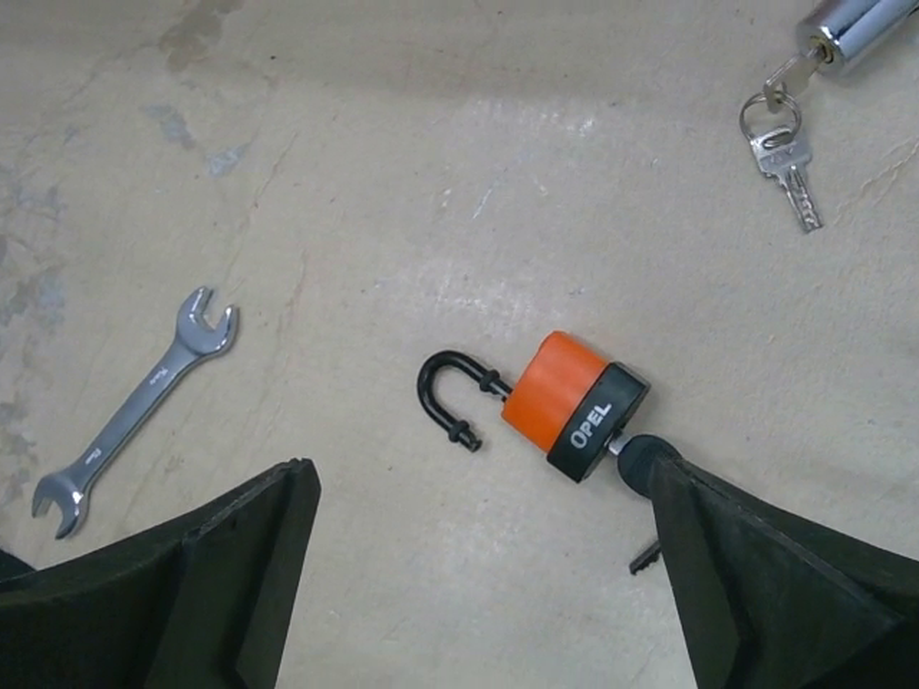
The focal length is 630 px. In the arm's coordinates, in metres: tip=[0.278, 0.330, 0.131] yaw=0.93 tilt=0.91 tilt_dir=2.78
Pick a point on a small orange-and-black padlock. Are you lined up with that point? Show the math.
Small orange-and-black padlock: at (576, 398)
Going straight down, the gripper lands at: (565, 435)
Gap right in the picture ≈ 0.004 m
Gap up in the picture ≈ 0.014 m
Picture right, in the arm's axes = (cos(yaw), sin(yaw)) = (cos(0.93), sin(0.93)) = (0.598, 0.802)
Picture up, in the arm's axes = (-sin(yaw), cos(yaw)) = (-0.802, 0.598)
Move = gap right × picture right + gap up × picture up = 0.004 × (0.598, 0.802) + 0.014 × (-0.802, 0.598) = (-0.009, 0.012) m
Target = tip + move = (0.278, 0.330) + (-0.009, 0.012) = (0.269, 0.342) m
Length of the move = √((-0.009)² + 0.012²) = 0.015 m
Lined up (within 0.02 m)? 0.015 < 0.02, so yes
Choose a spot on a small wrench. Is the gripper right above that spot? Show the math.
Small wrench: at (200, 343)
Going straight down, the gripper lands at: (565, 435)
Gap right in the picture ≈ -0.185 m
Gap up in the picture ≈ 0.039 m
Picture right, in the arm's axes = (cos(yaw), sin(yaw)) = (cos(0.93), sin(0.93)) = (0.598, 0.802)
Picture up, in the arm's axes = (-sin(yaw), cos(yaw)) = (-0.802, 0.598)
Move = gap right × picture right + gap up × picture up = -0.185 × (0.598, 0.802) + 0.039 × (-0.802, 0.598) = (-0.142, -0.125) m
Target = tip + move = (0.278, 0.330) + (-0.142, -0.125) = (0.136, 0.205) m
Length of the move = √((-0.142)² + (-0.125)²) = 0.189 m
Lined up (within 0.02 m)? 0.189 ≥ 0.02, so no
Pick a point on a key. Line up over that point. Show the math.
Key: at (778, 147)
Going straight down, the gripper lands at: (565, 435)
Gap right in the picture ≈ 0.077 m
Gap up in the picture ≈ 0.106 m
Picture right, in the arm's axes = (cos(yaw), sin(yaw)) = (cos(0.93), sin(0.93)) = (0.598, 0.802)
Picture up, in the arm's axes = (-sin(yaw), cos(yaw)) = (-0.802, 0.598)
Move = gap right × picture right + gap up × picture up = 0.077 × (0.598, 0.802) + 0.106 × (-0.802, 0.598) = (-0.039, 0.125) m
Target = tip + move = (0.278, 0.330) + (-0.039, 0.125) = (0.239, 0.455) m
Length of the move = √((-0.039)² + 0.125²) = 0.131 m
Already lined up (within 0.02 m)? 0.131 ≥ 0.02, so no
